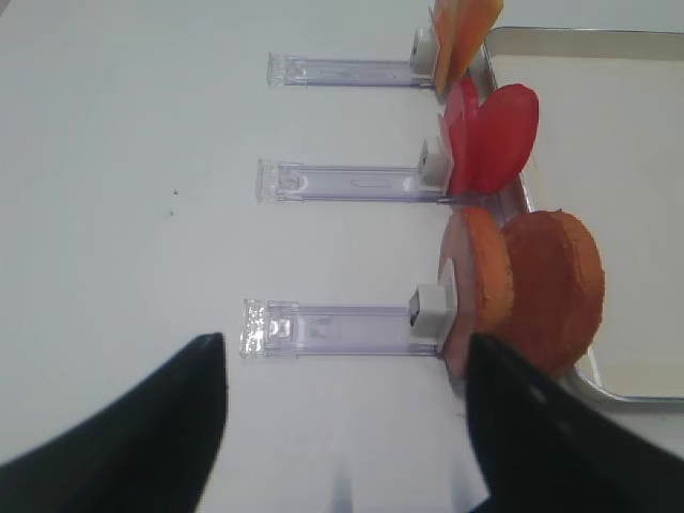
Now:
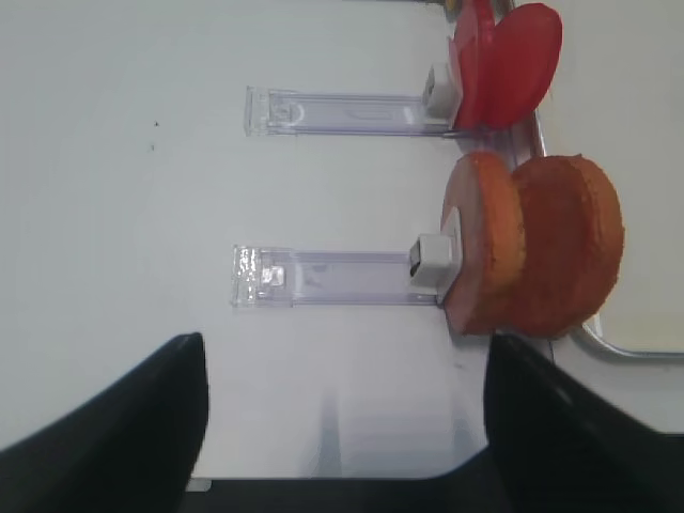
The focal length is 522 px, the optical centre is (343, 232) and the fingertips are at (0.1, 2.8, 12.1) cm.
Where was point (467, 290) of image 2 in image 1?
[464, 335]
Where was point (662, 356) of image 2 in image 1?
[657, 400]
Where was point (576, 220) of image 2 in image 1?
[560, 265]
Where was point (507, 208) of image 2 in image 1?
[495, 253]
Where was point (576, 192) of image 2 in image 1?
[558, 240]
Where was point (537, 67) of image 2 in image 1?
[518, 137]
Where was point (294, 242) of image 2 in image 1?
[300, 296]
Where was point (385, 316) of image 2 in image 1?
[387, 367]
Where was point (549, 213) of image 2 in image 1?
[536, 261]
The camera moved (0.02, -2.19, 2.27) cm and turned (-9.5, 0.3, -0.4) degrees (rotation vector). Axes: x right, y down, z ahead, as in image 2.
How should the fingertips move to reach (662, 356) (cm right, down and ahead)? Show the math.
In image 1: (657, 400)
Lens distortion: small
Without the rotation = (657, 400) rotated by (9.5, -0.3, 0.4) degrees = (641, 310)
Parallax in y = 310 - 356 = -46 px
Pixels from centre = 310 - 232 = 78 px
Depth = (focal length * move down - pixels from centre * move ahead) / parallax = (522 * (-2.19) - 78 * 2.27) / (-46) = (-1143.18 - 177.06) / (-46) = -1320.24 / (-46) = 28.7 cm
Right of the camera ≈ 17.3 cm
Down from the camera ≈ 6.7 cm
From the fingertips = (right, down, depth) - fingertips = (17.3, 6.7, 28.7) - (0.1, 2.8, 12.1) = (17.2, 3.9, 16.6) cm
Would the fingertips close on that exact spot? no
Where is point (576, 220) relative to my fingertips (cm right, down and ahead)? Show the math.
In image 1: (560, 265)
Lens distortion: small
Without the rotation = (560, 265) rotated by (9.5, -0.3, 0.4) degrees = (558, 180)
Parallax in y = 180 - 220 = -40 px
Pixels from centre = 180 - 232 = -52 px
Depth = (focal length * move down - pixels from centre * move ahead) / parallax = (522 * (-2.19) - (-52) * 2.27) / (-40) = (-1143.18 - (-118.04)) / (-40) = -1025.14 / (-40) = 25.6 cm
Right of the camera = (x - centre x) * depth / focal length = (576 - 343) * 25.6 / 522 = 11.4 cm
Down from the camera = (y - centre y) * depth / focal length = (220 - 232) * 25.6 / 522 = -0.6 cm
From the fingertips = (right, down, depth) - fingertips = (11.4, -0.6, 25.6) - (0.1, 2.8, 12.1) = (11.3, -3.4, 13.5) cm
Would the fingertips close on that exact spot? no
